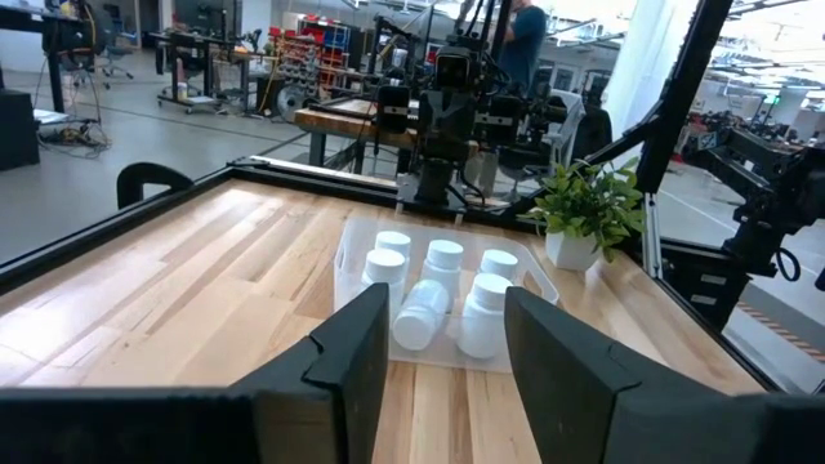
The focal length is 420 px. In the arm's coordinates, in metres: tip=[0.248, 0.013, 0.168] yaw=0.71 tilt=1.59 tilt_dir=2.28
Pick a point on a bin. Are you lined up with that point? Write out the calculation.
Bin: at (444, 348)
Going straight down, the gripper lands: below the picture
Gap right in the picture ≈ 0.045 m
Gap up in the picture ≈ 0.242 m
Picture right, in the arm's axes = (cos(yaw), sin(yaw)) = (cos(0.71), sin(0.71)) = (0.758, 0.652)
Picture up, in the arm's axes = (-sin(yaw), cos(yaw)) = (-0.652, 0.758)
Move = gap right × picture right + gap up × picture up = 0.045 × (0.758, 0.652) + 0.242 × (-0.652, 0.758) = (-0.124, 0.213) m
Goal = tip + move = (0.248, 0.013) + (-0.124, 0.213) = (0.124, 0.226) m
Distance to move = √((-0.124)² + 0.213²) = 0.246 m
Lined up (within 0.02 m)? 0.246 ≥ 0.02, so no
